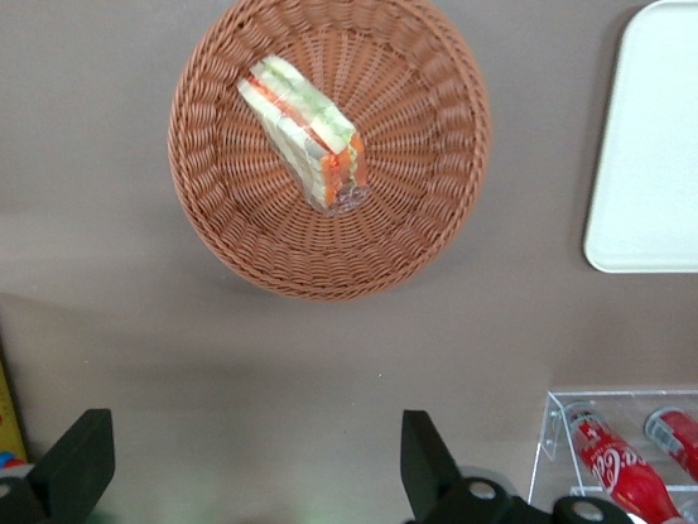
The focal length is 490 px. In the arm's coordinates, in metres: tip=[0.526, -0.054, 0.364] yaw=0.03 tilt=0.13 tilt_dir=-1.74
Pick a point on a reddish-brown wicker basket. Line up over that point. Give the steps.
Reddish-brown wicker basket: pixel (420, 191)
Going straight down, the gripper lands at: (292, 212)
Offset right in the image ≈ 0.131 m
Offset up in the image ≈ 0.020 m
Image right, in the arm's axes = (cos(yaw), sin(yaw)) = (cos(0.03), sin(0.03)) = (1.000, 0.030)
Image up, in the arm's axes = (-sin(yaw), cos(yaw)) = (-0.030, 1.000)
Move = offset right · image right + offset up · image up = 0.131 · (1.000, 0.030) + 0.020 · (-0.030, 1.000) = (0.130, 0.024) m
Target = tip + move = (0.526, -0.054) + (0.130, 0.024) = (0.656, -0.030) m
Length of the move = √(0.130² + 0.024²) = 0.132 m
Lined up before the move (within 0.02 m)? 0.132 ≥ 0.02, so no
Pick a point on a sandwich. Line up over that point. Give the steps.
Sandwich: pixel (303, 145)
Going straight down, the gripper lands at: (292, 212)
Offset right in the image ≈ 0.012 m
Offset up in the image ≈ 0.073 m
Image right, in the arm's axes = (cos(yaw), sin(yaw)) = (cos(0.03), sin(0.03)) = (1.000, 0.030)
Image up, in the arm's axes = (-sin(yaw), cos(yaw)) = (-0.030, 1.000)
Move = offset right · image right + offset up · image up = 0.012 · (1.000, 0.030) + 0.073 · (-0.030, 1.000) = (0.010, 0.073) m
Target = tip + move = (0.526, -0.054) + (0.010, 0.073) = (0.536, 0.019) m
Length of the move = √(0.010² + 0.073²) = 0.074 m
Lined up before the move (within 0.02 m)? 0.074 ≥ 0.02, so no
